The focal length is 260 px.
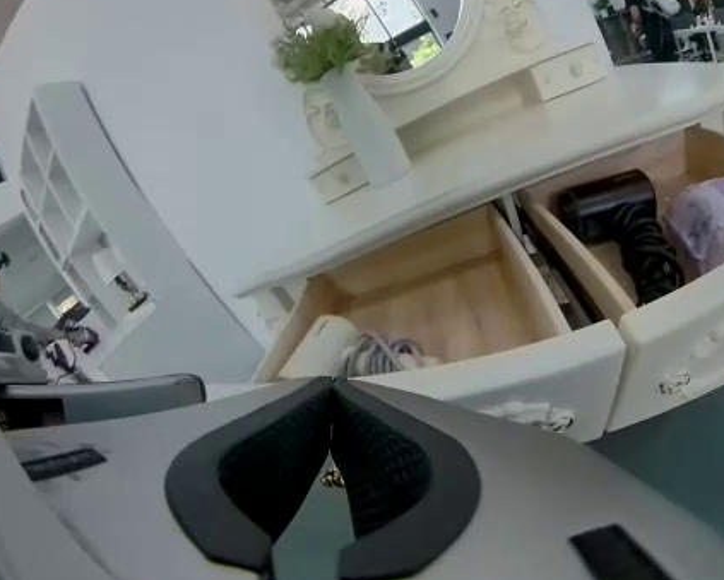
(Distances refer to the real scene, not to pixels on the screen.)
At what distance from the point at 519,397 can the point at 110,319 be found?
1792 millimetres

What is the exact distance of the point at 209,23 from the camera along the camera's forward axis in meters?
0.413

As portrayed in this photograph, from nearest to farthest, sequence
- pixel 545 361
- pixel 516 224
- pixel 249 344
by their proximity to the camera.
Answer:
1. pixel 545 361
2. pixel 516 224
3. pixel 249 344

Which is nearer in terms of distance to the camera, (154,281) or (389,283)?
(389,283)

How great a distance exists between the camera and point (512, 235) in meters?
0.254

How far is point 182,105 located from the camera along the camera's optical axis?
591 mm

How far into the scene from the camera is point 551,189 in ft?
0.920

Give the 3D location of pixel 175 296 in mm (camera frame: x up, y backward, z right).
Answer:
(-54, -956, -799)

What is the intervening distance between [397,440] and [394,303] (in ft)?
1.078

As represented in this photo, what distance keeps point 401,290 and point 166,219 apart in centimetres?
108.7

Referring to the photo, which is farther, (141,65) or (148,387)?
(141,65)

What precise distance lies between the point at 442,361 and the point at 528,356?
0.518ft

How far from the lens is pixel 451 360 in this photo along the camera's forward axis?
278 mm

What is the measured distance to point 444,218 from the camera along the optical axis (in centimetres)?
29.3

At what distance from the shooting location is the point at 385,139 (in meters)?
0.415

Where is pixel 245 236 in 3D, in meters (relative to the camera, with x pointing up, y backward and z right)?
(0.190, -0.884, -0.433)

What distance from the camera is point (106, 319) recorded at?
109.1 cm

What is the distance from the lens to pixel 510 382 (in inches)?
5.17

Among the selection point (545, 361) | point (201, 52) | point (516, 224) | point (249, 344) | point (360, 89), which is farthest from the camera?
point (249, 344)

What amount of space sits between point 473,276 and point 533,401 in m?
0.245

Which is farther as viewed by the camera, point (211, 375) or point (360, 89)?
point (211, 375)

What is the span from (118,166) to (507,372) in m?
1.405

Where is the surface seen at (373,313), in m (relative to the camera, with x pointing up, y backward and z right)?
(-0.038, -0.407, 0.019)
